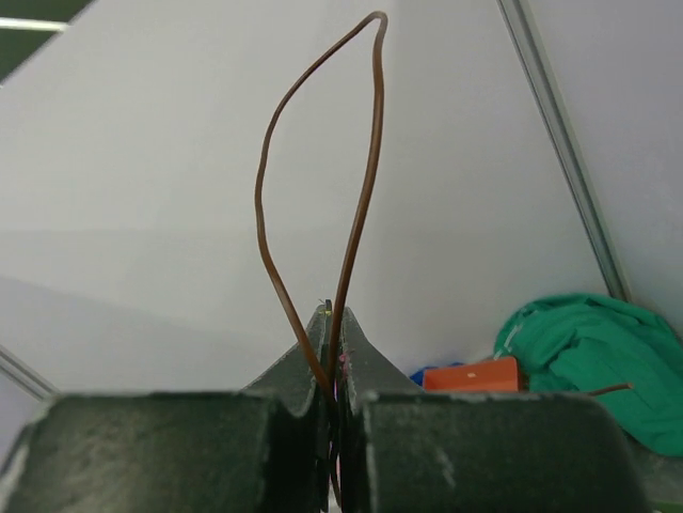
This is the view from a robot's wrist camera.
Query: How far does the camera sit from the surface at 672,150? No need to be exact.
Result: 18 in
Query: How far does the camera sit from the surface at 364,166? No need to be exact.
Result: 29 in
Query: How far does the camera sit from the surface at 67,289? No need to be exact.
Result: 33 in
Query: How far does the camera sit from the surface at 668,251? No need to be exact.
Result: 23 in
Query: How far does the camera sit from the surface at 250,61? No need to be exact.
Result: 26 in
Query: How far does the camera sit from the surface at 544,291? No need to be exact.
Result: 34 in
